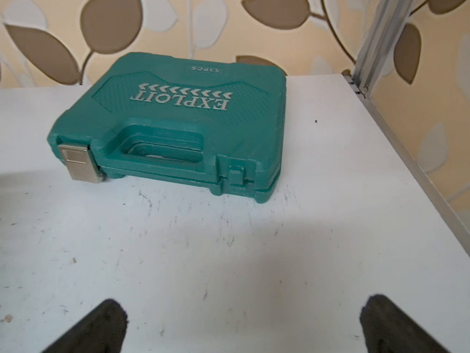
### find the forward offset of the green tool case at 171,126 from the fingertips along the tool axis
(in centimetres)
about 19.3 centimeters

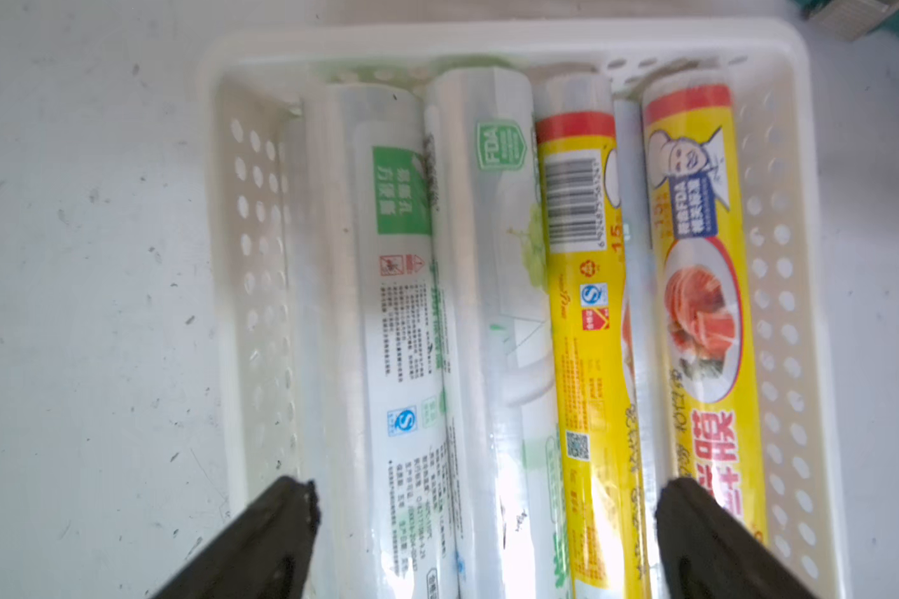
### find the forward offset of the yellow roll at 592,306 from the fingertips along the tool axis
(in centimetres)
about 9.5 centimeters

